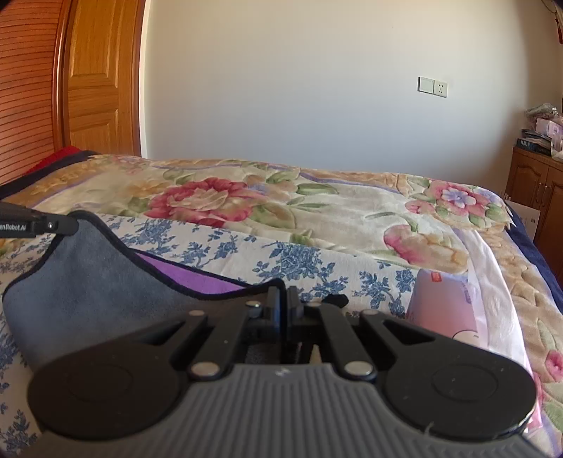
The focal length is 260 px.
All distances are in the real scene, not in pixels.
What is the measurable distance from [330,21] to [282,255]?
54.60 inches

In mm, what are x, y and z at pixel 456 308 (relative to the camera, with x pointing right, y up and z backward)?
(118, -53, -143)

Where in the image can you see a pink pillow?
(454,309)

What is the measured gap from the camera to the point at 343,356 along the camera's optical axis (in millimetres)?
61

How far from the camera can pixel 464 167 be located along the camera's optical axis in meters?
1.166

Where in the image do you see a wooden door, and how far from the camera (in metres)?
[94,81], 1.092 metres

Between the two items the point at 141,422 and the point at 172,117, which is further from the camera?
the point at 172,117

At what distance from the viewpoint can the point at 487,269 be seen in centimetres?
12.6

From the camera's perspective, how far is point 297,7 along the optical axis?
1046mm

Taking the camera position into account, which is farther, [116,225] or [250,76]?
[250,76]

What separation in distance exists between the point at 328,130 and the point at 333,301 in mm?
1266

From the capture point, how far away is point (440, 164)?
121.0 cm

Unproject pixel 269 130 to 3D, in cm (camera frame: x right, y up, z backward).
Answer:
(-8.0, 57.7, -141.8)

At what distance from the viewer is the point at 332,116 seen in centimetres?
128.9

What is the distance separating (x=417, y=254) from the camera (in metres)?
0.353

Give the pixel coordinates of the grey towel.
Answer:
(84, 282)

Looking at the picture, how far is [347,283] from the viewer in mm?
273

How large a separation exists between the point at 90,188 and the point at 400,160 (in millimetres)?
1390

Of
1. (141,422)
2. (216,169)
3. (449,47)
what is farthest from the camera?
(449,47)

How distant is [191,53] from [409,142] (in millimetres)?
1424
